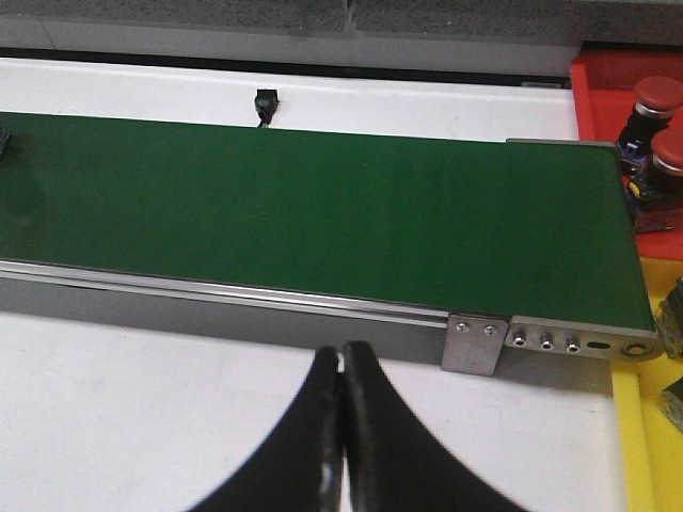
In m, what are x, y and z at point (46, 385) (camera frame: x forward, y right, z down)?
(0.362, -0.205, 0.097)

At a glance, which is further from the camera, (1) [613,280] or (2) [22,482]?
(2) [22,482]

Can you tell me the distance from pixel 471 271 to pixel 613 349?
8.6cm

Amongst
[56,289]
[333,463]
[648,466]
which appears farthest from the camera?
[56,289]

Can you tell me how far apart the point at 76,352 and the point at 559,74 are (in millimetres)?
496

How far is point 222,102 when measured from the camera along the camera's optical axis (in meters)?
0.558

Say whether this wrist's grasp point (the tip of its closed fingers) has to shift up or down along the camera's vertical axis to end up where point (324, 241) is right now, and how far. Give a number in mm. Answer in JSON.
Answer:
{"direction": "up", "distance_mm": 34}

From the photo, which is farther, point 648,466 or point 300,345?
point 300,345

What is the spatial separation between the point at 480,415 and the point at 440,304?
0.083m

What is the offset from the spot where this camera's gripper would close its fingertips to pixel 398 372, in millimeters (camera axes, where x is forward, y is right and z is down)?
(233, 35, 54)

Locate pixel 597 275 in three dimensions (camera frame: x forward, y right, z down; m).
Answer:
(0.304, 0.146, 0.018)

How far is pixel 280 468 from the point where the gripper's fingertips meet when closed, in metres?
0.049

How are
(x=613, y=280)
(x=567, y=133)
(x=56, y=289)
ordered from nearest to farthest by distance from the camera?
1. (x=613, y=280)
2. (x=56, y=289)
3. (x=567, y=133)

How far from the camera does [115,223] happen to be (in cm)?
35.8

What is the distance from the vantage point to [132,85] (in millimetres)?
589

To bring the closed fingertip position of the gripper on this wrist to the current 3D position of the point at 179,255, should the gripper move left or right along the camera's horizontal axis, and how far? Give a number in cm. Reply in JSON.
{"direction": "left", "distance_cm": 10.7}

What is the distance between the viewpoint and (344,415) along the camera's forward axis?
0.088m

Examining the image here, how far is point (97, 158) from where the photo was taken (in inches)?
15.80

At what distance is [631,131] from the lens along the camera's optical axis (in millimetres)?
419

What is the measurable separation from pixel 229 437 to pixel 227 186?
17.0 cm

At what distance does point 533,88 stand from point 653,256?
0.800 ft

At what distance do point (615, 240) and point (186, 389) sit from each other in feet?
0.954

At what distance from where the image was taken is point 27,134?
0.424 meters

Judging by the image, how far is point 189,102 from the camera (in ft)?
1.842

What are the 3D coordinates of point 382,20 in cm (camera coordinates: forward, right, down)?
(50.4, 3.6, -21.5)

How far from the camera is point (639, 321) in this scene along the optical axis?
284 millimetres

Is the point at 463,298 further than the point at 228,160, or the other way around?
the point at 228,160
